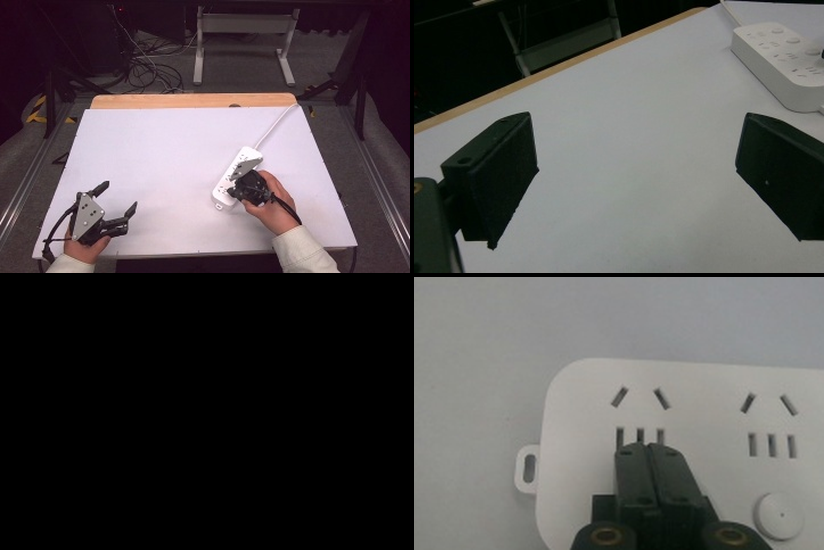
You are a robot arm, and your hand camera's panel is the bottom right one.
In the real world, how wide is the round buttons at (778,514)?
It measures about 0.014 m.
Find the depth of the round buttons at (778,514).
Its depth is about 0.112 m.
